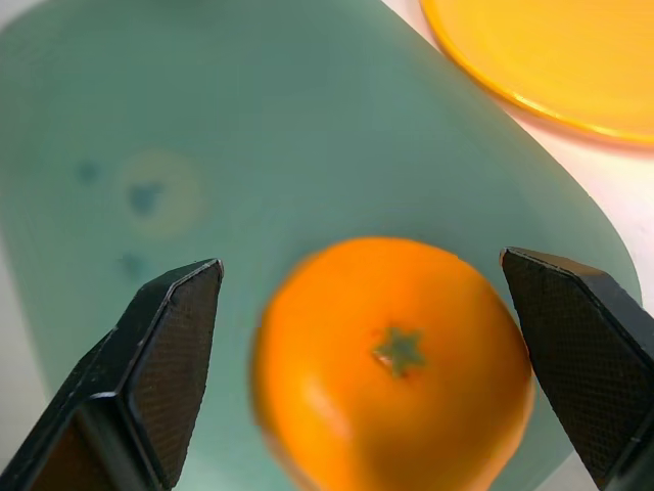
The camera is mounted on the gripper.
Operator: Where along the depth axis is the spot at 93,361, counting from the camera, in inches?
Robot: 2.4
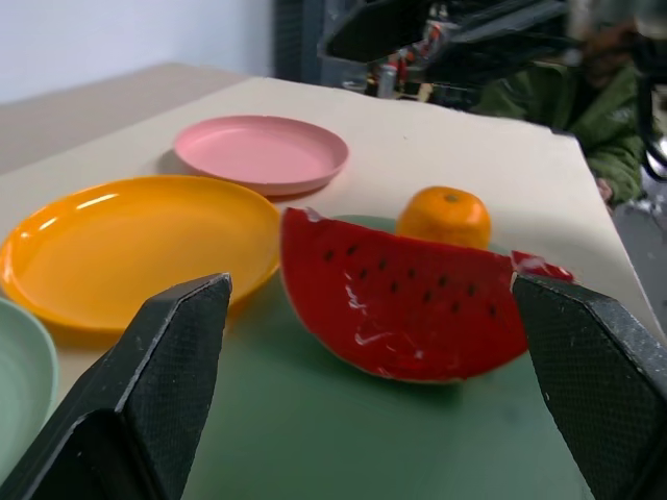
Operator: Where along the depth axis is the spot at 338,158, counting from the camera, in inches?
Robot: 18.5
